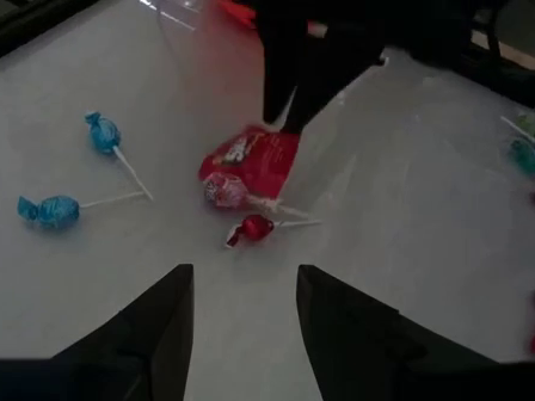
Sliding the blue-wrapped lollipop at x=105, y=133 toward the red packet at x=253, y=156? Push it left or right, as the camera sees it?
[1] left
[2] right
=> [2]
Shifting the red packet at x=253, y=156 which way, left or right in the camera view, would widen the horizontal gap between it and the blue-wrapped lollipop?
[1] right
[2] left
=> [1]
